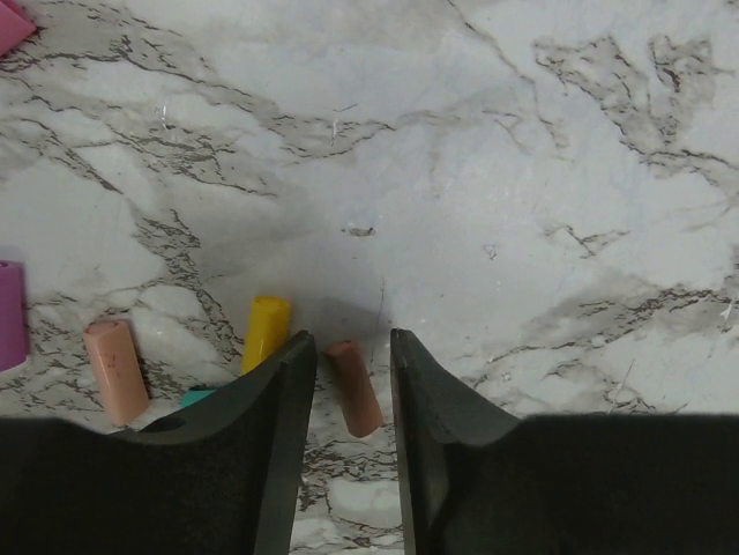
Query: What distance separates the spot at pixel column 649, row 231 from the camera?
Result: ~16.7 centimeters
Query: What distance separates the spot at pixel column 471, row 411 from the camera?
Result: ~8.1 centimeters
Query: What distance separates the spot at pixel column 365, row 249 from the camera?
Result: ~14.8 centimeters
Query: What distance separates the yellow cap at column 267, row 331 from the camera?
Result: ~13.9 centimeters
Query: What distance separates the salmon cap at column 357, row 394 from the camera?
Result: ~15.2 centimeters
Query: What distance separates the spot at pixel column 147, row 49 from the camera?
Result: ~12.0 centimeters
Query: Work out how far the spot at pixel column 331, row 466 is from the camera's viewpoint.
Result: ~17.0 centimeters
Query: Estimate the distance between the camera and the spot at pixel column 110, row 178.
Result: ~12.7 centimeters
